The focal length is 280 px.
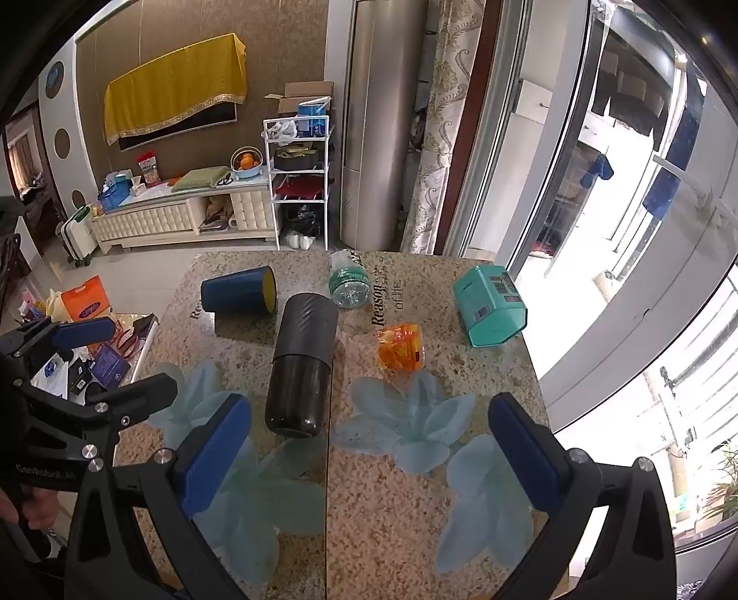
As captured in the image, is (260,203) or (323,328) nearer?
(323,328)

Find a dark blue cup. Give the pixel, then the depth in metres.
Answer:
(239, 290), 0.393 metres

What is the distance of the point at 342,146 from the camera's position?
1.308m

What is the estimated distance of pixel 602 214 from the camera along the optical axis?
145.6 centimetres

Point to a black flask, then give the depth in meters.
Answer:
(302, 365), 0.315 meters

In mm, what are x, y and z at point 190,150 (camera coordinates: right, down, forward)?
(-1251, -1129, 1417)

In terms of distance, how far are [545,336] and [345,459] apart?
1.614 metres

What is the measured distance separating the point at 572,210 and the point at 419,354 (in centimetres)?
172.3

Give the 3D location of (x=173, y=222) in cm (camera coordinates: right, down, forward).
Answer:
(-138.0, -63.8, 155.1)

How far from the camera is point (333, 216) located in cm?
165.1

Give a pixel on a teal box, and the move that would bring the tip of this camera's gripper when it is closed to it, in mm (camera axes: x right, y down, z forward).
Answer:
(491,304), offset (166, -49, 239)

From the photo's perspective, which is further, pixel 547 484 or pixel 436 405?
pixel 436 405

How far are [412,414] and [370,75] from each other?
134.0 cm

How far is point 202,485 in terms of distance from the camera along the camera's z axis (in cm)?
6.6

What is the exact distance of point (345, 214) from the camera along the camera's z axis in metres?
1.589

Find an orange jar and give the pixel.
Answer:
[401, 346]

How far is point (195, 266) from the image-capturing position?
1.680ft

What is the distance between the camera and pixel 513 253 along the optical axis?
93.3 centimetres

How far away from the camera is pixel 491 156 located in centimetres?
115.8

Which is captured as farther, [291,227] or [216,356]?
[291,227]

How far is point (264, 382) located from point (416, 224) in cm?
129.9

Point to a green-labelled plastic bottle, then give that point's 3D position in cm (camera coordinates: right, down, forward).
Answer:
(349, 279), at (-3.2, -5.1, 42.1)

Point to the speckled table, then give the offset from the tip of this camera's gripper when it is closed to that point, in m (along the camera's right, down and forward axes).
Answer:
(392, 531), offset (0.024, 0.216, 0.128)
